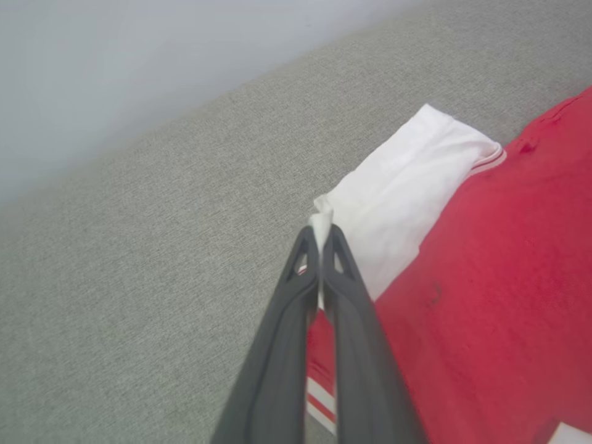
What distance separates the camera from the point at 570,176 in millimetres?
202

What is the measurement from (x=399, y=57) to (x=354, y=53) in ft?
0.164

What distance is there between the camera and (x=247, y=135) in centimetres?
28.4

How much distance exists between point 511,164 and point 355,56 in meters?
0.196

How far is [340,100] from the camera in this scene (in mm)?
281

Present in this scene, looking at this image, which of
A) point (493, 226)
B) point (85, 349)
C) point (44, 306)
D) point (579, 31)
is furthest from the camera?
point (579, 31)

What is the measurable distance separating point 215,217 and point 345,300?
189 millimetres

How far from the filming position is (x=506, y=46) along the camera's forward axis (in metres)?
0.275

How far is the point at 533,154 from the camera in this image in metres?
0.214

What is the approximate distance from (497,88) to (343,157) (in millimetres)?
161

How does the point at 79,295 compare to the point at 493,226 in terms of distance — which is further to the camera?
the point at 79,295

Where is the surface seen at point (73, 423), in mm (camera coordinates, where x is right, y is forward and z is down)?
(-139, 200, 126)

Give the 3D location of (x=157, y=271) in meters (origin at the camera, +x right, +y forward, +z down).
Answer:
(-0.100, 0.235, 0.036)

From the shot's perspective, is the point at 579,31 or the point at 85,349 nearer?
the point at 85,349

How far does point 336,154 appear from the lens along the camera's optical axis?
25.0 centimetres

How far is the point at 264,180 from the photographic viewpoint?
0.253 m

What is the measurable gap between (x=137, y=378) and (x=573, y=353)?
0.889ft

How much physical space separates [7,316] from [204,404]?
0.178m

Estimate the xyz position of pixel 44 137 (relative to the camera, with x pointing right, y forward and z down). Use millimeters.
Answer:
(-323, 413, -110)

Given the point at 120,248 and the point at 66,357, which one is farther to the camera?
the point at 120,248

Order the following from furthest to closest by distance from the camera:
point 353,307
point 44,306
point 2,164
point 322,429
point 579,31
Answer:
point 2,164 > point 579,31 > point 44,306 > point 322,429 > point 353,307

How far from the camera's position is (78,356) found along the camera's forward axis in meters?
0.218

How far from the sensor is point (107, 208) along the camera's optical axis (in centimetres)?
27.8
